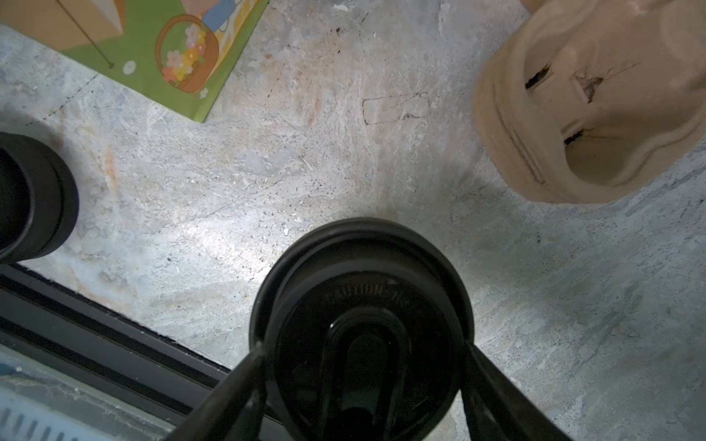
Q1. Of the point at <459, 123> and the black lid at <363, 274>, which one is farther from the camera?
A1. The point at <459, 123>, it's more distant.

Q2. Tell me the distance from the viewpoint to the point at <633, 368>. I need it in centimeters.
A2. Roughly 23.2 centimeters.

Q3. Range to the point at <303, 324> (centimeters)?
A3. The point at <303, 324> sits about 8.6 centimeters away.

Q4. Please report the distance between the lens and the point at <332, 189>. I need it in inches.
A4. Roughly 8.0 inches from the viewpoint.

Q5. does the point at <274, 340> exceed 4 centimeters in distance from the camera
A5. yes

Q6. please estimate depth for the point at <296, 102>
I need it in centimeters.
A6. It's roughly 19.7 centimeters from the lens.

